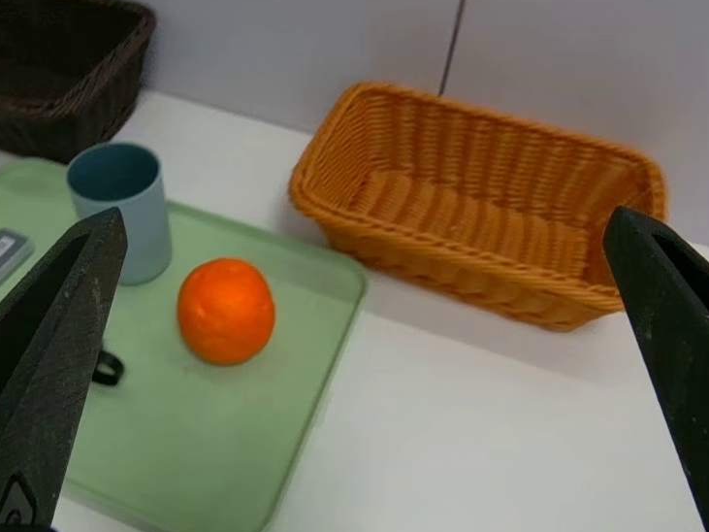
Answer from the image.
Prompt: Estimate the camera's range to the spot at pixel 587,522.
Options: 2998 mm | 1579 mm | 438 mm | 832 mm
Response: 438 mm

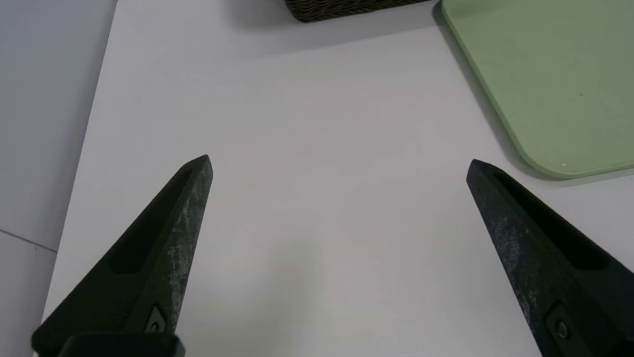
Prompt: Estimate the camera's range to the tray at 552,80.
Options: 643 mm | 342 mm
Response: 342 mm

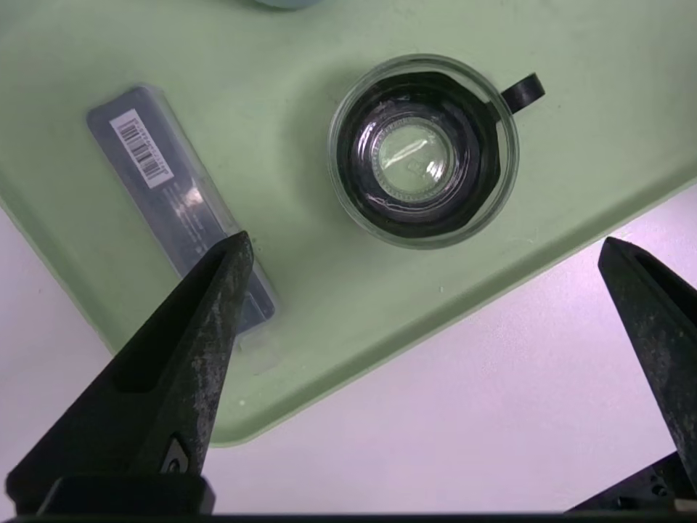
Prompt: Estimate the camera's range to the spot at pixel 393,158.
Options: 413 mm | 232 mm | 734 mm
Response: 232 mm

